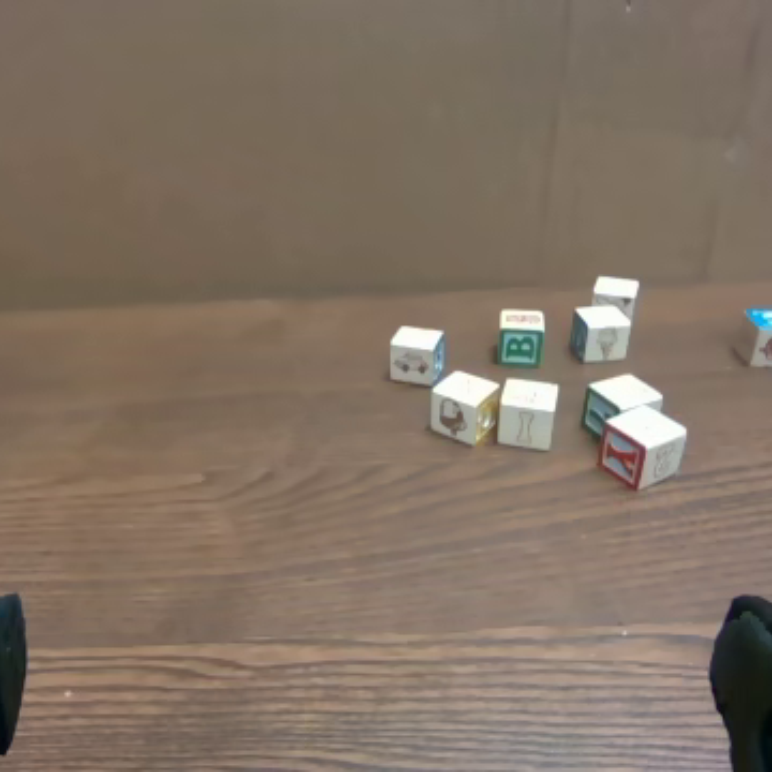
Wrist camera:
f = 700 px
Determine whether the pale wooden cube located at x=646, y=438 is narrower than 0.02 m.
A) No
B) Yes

A

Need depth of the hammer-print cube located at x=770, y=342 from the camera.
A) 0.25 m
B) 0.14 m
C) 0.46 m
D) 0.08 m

C

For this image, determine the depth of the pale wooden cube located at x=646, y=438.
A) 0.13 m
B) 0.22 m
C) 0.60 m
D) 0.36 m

D

